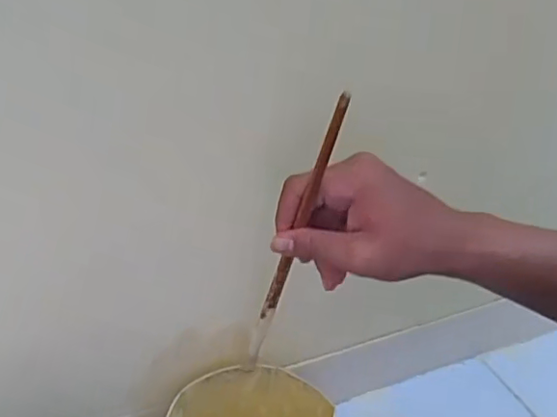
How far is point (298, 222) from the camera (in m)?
0.42
